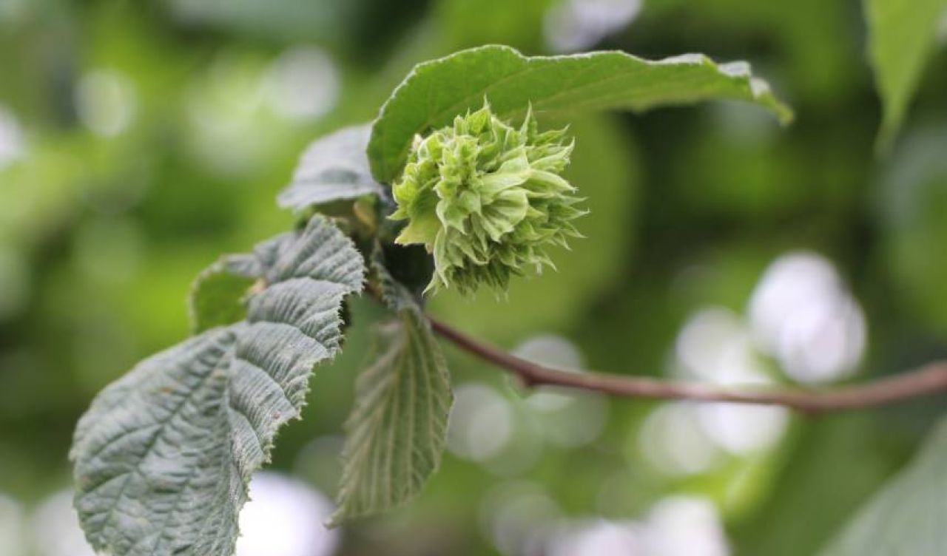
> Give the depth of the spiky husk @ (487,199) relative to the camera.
I'd estimate 34.5 centimetres.
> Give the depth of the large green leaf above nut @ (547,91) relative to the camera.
I'd estimate 37.9 centimetres.
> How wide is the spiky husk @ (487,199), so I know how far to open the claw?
It measures about 4.1 centimetres.
